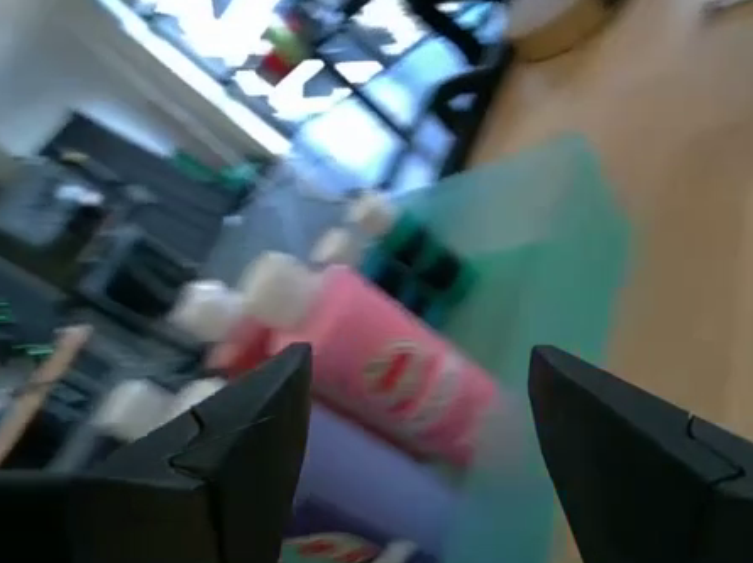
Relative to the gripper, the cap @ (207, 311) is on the left.
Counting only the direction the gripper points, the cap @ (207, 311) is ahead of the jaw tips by 15.4 cm.
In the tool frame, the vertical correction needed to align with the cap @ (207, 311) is 5.7 cm down.
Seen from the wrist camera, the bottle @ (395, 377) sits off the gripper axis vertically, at 6.4 cm down.
